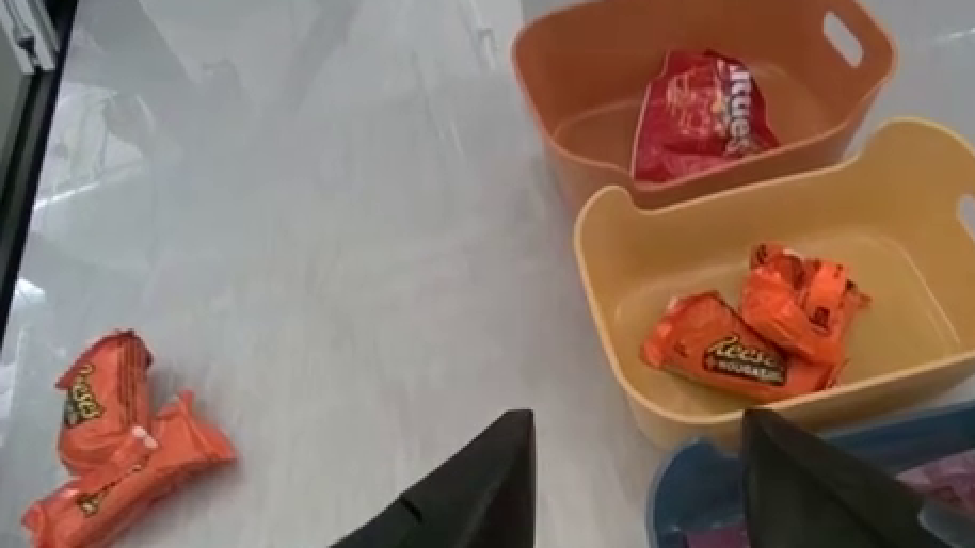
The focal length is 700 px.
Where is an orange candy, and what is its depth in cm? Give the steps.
Pixel: (103, 382)
Edge pixels: (65, 403), (148, 403)
Apparent size = 148 - 65 = 83 px
Real size ≈ 3.1 cm
Distance = focal length * real size / apparent size = 700 * 3.1 / 83 = 26.1 cm
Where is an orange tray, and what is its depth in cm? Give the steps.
Pixel: (762, 9)
Edge pixels: (537, 124), (887, 37)
Apparent size = sqrt((887 - 537)^2 + (124 - 37)^2) = 361 px
Real size ≈ 16.5 cm
Distance = focal length * real size / apparent size = 700 * 16.5 / 361 = 32.0 cm
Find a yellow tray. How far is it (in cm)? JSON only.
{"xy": [909, 212], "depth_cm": 28.8}
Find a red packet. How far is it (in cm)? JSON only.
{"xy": [720, 546], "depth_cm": 24.1}
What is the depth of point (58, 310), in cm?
33.2
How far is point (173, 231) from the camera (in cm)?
35.2
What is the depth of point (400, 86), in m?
0.395
